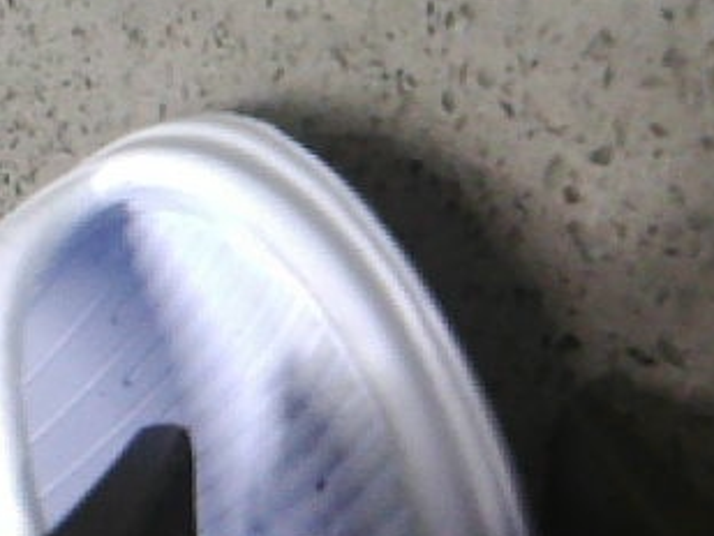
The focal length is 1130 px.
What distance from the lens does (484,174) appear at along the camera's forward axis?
0.139 m

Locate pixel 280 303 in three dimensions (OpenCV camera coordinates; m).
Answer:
(-0.009, 0.004, 0.132)

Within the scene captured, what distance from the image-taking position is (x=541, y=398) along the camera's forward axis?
0.133 metres

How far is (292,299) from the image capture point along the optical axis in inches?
5.08

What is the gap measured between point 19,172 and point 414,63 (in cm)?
9.2

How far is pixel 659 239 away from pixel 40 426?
82mm

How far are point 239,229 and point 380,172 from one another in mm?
26

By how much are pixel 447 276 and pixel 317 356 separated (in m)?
0.023

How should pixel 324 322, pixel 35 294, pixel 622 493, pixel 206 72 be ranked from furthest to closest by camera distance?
pixel 206 72 > pixel 35 294 > pixel 324 322 > pixel 622 493

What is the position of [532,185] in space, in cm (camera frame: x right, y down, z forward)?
(2.1, -1.0, 13.4)

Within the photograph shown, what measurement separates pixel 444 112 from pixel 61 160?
0.083m

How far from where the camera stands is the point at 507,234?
136mm

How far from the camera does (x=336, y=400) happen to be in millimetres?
127

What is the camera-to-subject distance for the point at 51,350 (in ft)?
0.489

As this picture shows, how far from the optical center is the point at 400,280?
0.115 metres

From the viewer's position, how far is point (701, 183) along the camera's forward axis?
12.0cm

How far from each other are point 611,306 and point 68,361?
70 mm

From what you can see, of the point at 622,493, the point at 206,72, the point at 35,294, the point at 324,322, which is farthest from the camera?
the point at 206,72

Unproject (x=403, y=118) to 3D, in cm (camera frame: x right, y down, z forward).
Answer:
(0.6, -2.0, 14.7)

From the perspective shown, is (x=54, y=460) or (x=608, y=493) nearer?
(x=608, y=493)

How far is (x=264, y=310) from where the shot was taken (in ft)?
0.443

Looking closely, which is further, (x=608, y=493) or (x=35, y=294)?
(x=35, y=294)
